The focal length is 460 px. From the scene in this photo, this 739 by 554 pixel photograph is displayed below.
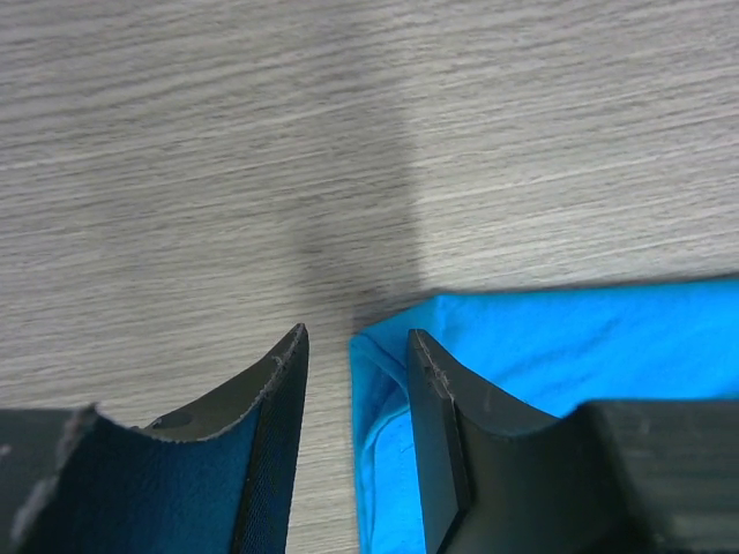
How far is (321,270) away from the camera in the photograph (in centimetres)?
16.3

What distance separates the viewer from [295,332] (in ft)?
0.461

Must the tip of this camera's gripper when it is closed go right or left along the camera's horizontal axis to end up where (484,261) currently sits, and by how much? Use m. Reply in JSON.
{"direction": "right", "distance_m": 0.044}

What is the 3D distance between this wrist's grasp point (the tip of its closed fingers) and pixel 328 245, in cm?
3.4

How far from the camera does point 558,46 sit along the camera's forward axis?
14.5 centimetres

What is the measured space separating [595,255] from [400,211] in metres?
0.072

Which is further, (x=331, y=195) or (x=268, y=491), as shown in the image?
(x=331, y=195)

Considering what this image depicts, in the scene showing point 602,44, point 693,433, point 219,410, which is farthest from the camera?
point 602,44

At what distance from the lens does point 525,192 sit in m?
0.157

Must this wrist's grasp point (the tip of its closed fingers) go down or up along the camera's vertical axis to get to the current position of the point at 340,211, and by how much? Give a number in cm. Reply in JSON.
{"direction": "up", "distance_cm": 4.2}

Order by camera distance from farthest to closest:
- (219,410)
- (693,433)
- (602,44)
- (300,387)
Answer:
1. (602,44)
2. (300,387)
3. (219,410)
4. (693,433)

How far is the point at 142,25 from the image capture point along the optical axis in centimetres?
14.2

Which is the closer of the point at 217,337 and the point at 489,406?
the point at 489,406

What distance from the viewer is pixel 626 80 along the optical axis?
0.486ft

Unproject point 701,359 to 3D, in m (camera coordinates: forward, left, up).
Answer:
(0.169, -0.125, -0.030)

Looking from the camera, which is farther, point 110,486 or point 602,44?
point 602,44

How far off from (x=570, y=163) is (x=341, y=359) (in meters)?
0.107

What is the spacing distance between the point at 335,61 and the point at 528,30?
6.3 centimetres

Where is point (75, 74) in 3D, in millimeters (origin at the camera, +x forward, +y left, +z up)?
(146, 96, 67)

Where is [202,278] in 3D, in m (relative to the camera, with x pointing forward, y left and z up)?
(0.163, 0.061, 0.000)

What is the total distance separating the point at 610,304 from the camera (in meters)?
0.162

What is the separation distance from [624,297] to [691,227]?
34 millimetres

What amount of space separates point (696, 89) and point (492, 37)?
0.071m

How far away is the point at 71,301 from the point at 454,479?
15.5 cm

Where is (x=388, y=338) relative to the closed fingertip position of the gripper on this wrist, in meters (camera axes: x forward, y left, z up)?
(0.014, -0.010, -0.003)

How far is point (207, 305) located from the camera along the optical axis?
0.544 feet

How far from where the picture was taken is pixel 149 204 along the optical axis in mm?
156
